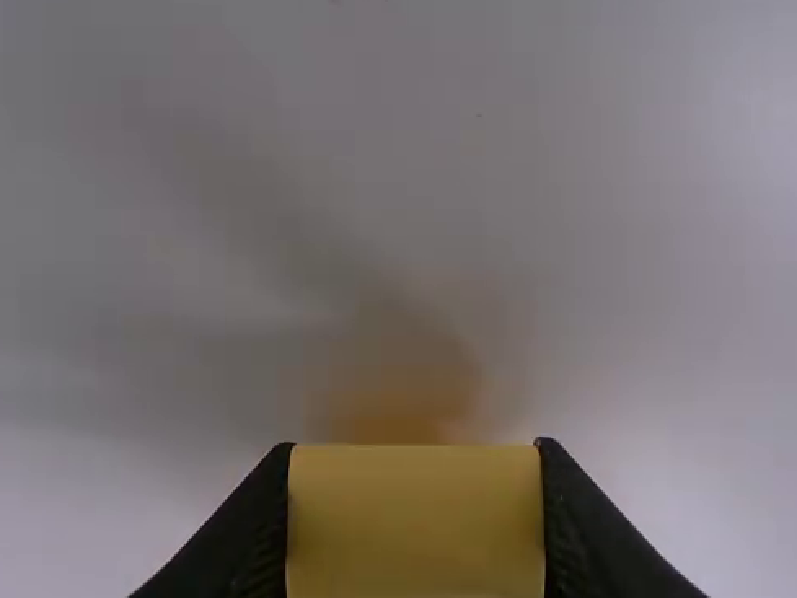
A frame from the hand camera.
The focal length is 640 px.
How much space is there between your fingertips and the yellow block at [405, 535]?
roughly 1.5 cm
